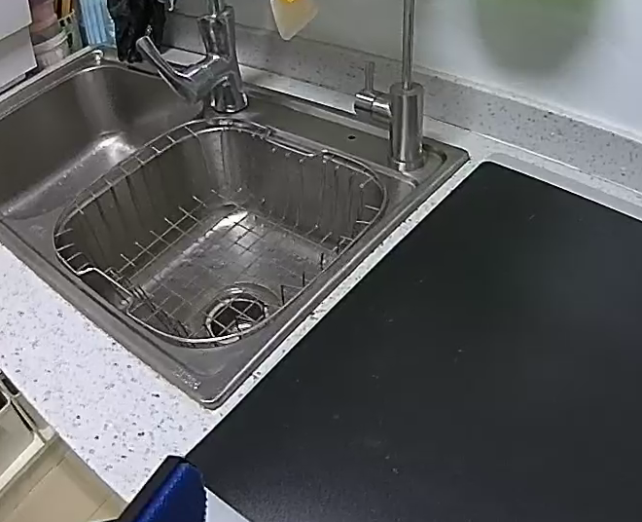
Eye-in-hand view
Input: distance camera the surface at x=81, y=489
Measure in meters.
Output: 1.288 meters
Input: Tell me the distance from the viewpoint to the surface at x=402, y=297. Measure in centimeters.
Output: 49.5 centimeters
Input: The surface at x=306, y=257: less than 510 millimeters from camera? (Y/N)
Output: N
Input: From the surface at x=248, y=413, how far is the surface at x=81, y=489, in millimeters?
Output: 1104 millimeters
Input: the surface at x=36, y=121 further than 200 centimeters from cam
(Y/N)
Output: N
